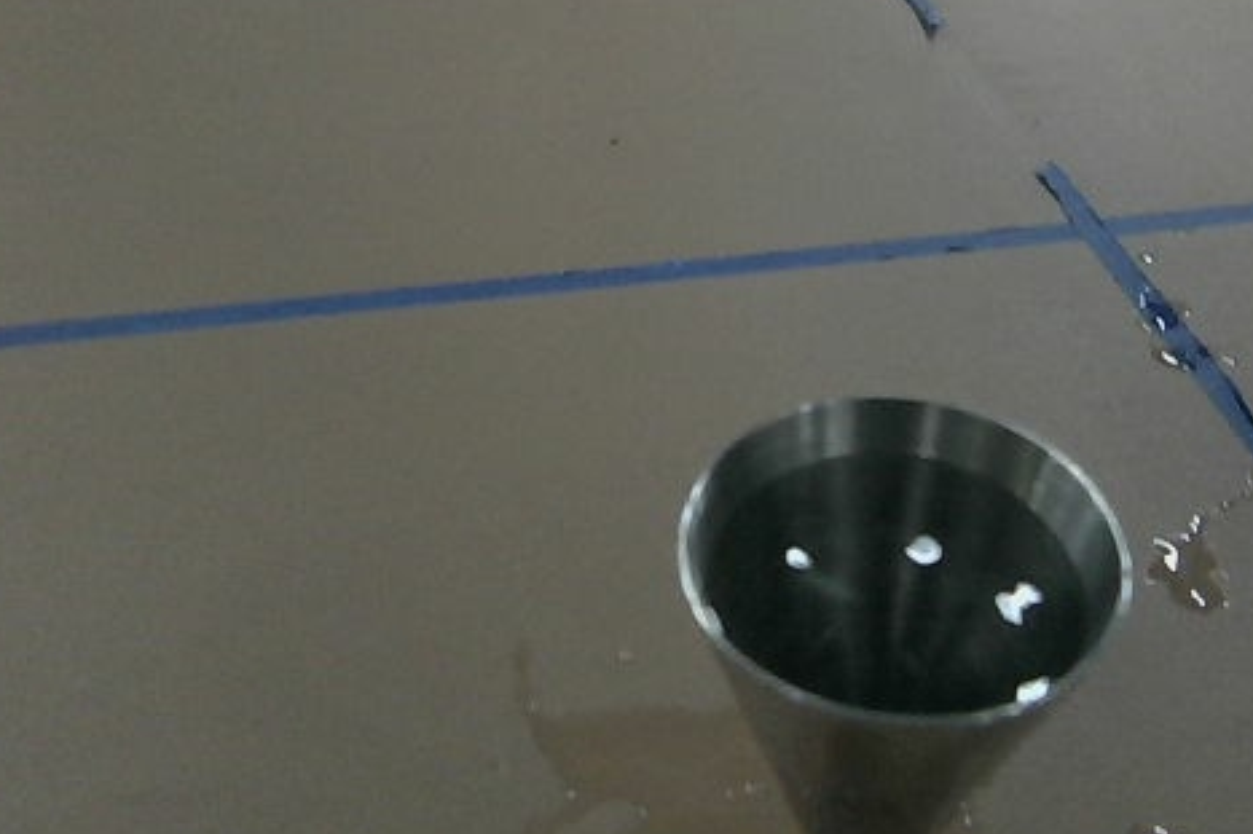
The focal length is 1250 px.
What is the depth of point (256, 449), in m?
0.306
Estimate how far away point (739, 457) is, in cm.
14.3
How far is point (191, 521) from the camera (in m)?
0.286
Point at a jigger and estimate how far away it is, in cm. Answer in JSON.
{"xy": [905, 575], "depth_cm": 15.0}
